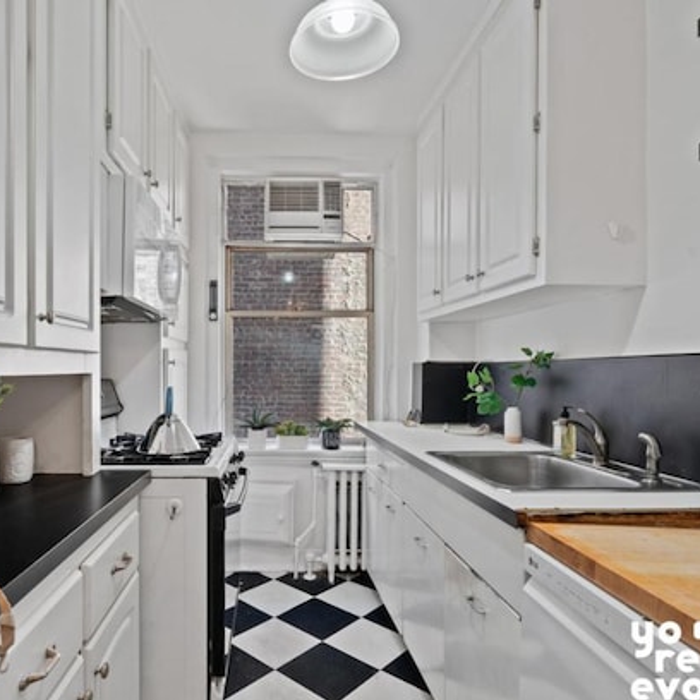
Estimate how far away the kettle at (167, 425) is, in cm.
190.0
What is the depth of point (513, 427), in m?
2.31
